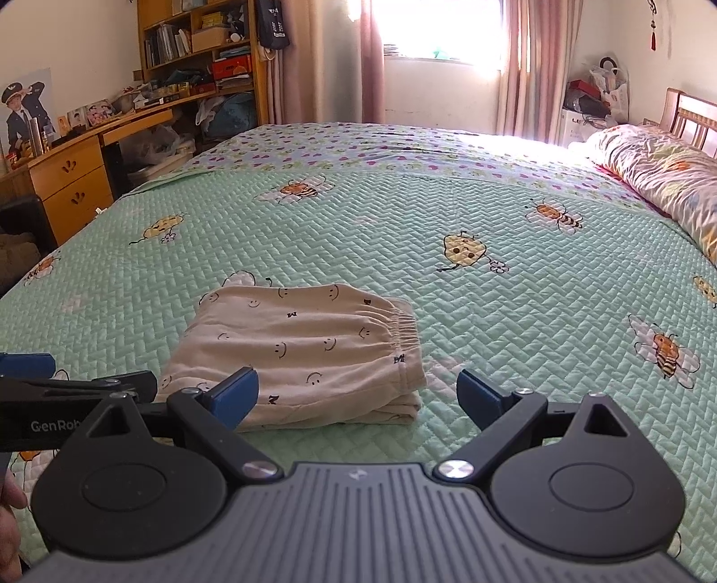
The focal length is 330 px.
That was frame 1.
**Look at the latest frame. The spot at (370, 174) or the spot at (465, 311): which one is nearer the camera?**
The spot at (465, 311)

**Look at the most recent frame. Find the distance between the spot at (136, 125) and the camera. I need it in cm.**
127.2 cm

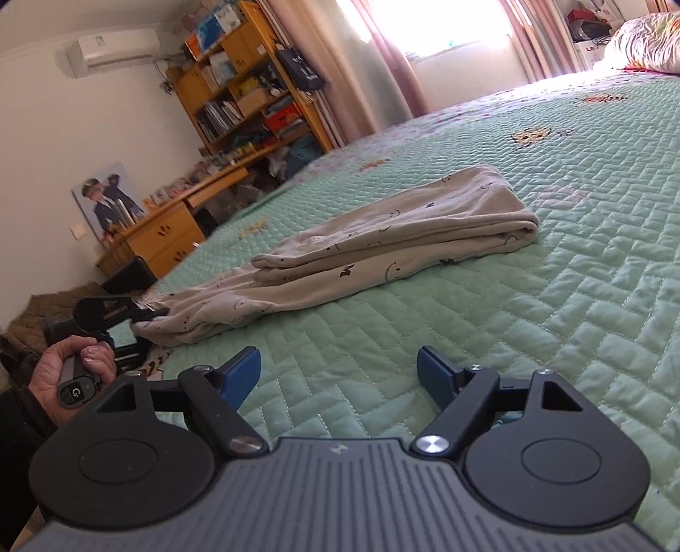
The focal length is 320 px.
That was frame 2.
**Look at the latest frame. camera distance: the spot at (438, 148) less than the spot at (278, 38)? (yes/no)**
Yes

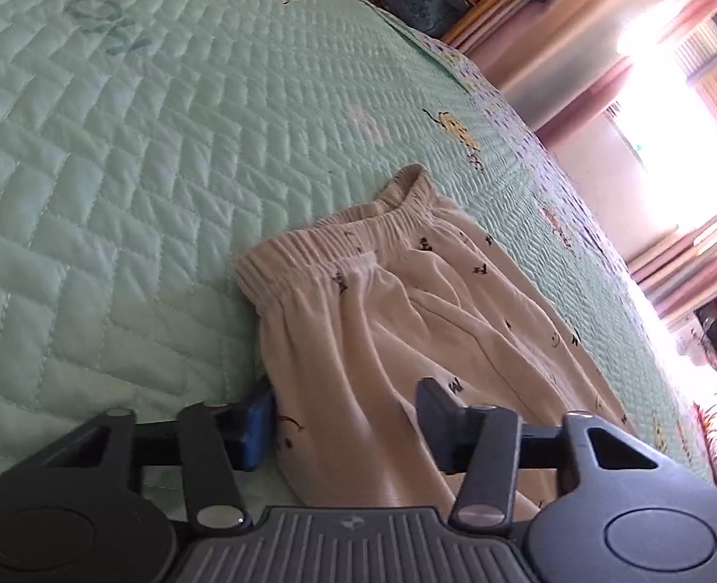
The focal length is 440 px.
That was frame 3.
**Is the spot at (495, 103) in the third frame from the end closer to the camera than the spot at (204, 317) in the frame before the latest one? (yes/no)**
No

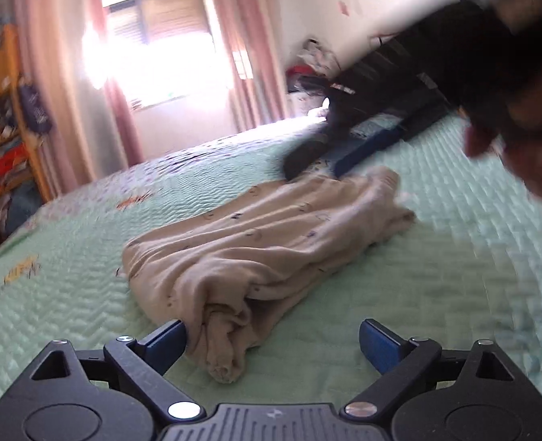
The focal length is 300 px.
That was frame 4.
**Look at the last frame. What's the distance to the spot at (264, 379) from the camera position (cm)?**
13.0 cm

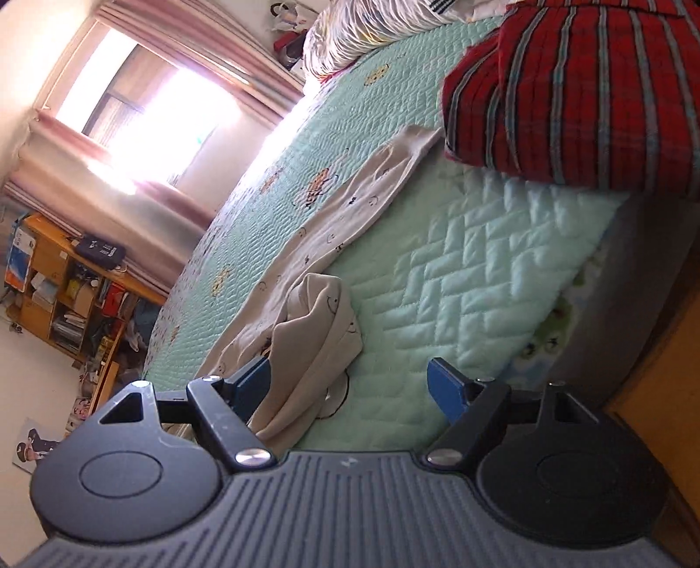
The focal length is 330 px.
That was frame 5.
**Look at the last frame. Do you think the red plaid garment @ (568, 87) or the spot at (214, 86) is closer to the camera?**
The red plaid garment @ (568, 87)

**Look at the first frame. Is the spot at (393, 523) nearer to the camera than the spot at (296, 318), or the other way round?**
The spot at (393, 523)

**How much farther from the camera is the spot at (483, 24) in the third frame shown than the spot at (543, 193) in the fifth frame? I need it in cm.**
173.1 cm

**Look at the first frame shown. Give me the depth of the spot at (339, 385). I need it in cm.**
26.0 cm

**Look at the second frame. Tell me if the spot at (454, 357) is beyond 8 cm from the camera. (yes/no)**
Yes

